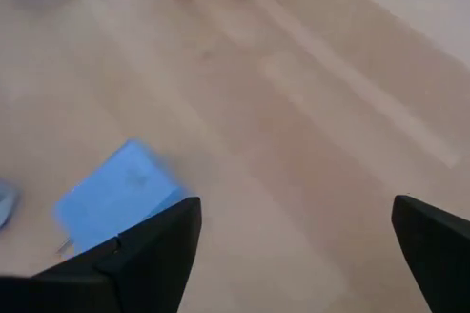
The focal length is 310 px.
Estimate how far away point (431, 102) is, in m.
0.183
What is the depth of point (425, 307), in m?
0.150
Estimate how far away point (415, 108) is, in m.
0.184
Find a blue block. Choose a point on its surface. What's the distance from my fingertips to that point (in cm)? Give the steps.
Where the fingertips would meet: at (301, 211), depth ≈ 10.9 cm
Blue block: at (132, 188), depth ≈ 15.7 cm
Ahead = object depth - fingertip depth = 15.7 - 10.9 = 4.8 cm
Right of the fingertips ≈ -8.1 cm
Down from the fingertips ≈ -0.3 cm
Total distance = √(ahead² + right² + down²) = √(4.8² + (-8.1)² + (-0.3)²) = 9.4 cm
